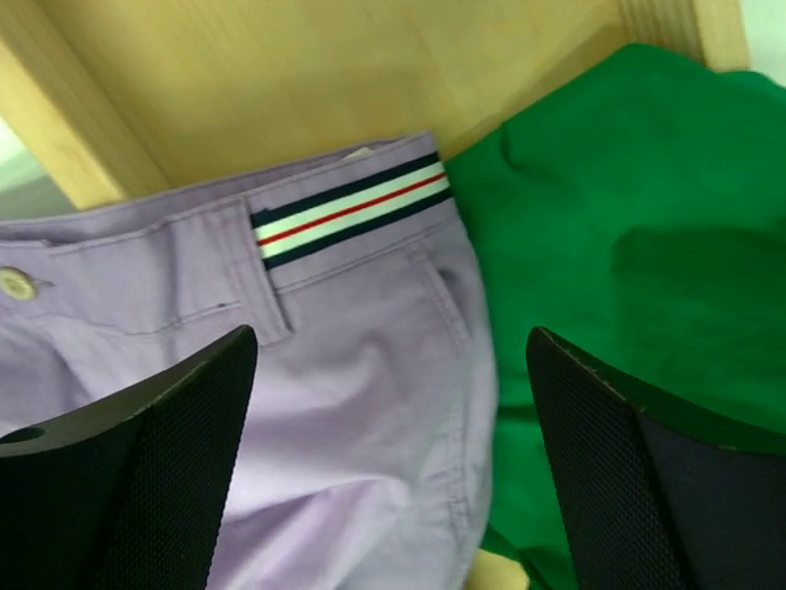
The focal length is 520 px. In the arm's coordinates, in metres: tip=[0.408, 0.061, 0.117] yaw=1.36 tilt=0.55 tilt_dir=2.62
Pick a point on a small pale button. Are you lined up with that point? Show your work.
Small pale button: at (12, 281)
Going straight down, the gripper lands at: (367, 285)
Error right in the picture ≈ -0.135 m
Error up in the picture ≈ -0.002 m
Picture right, in the arm's axes = (cos(yaw), sin(yaw)) = (cos(1.36), sin(1.36)) = (0.209, 0.978)
Picture up, in the arm's axes = (-sin(yaw), cos(yaw)) = (-0.978, 0.209)
Move = error right × picture right + error up × picture up = -0.135 × (0.209, 0.978) + (-0.002) × (-0.978, 0.209) = (-0.026, -0.132) m
New position = tip + move = (0.408, 0.061) + (-0.026, -0.132) = (0.382, -0.071) m
Distance to move = √((-0.026)² + (-0.132)²) = 0.135 m
Lined up (within 0.02 m)? 0.135 ≥ 0.02, so no
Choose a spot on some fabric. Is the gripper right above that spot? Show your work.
Fabric: at (361, 491)
Going straight down, the gripper lands at: (367, 285)
Error right in the picture ≈ -0.007 m
Error up in the picture ≈ -0.074 m
Picture right, in the arm's axes = (cos(yaw), sin(yaw)) = (cos(1.36), sin(1.36)) = (0.209, 0.978)
Picture up, in the arm's axes = (-sin(yaw), cos(yaw)) = (-0.978, 0.209)
Move = error right × picture right + error up × picture up = -0.007 × (0.209, 0.978) + (-0.074) × (-0.978, 0.209) = (0.071, -0.022) m
New position = tip + move = (0.408, 0.061) + (0.071, -0.022) = (0.479, 0.039) m
Distance to move = √(0.071² + (-0.022)²) = 0.074 m
Lined up (within 0.02 m)? 0.074 ≥ 0.02, so no
